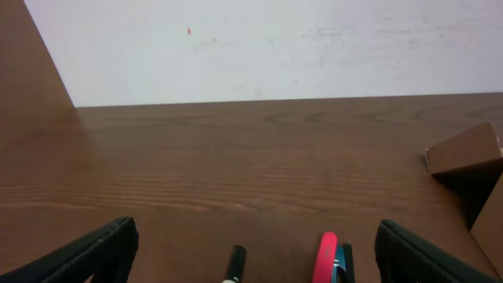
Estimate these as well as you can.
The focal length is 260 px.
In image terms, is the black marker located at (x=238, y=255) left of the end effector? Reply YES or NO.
YES
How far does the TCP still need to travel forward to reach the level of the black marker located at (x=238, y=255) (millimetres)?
About 109 mm
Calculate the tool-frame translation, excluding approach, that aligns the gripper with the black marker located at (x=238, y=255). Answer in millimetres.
15 mm to the left, then 144 mm down
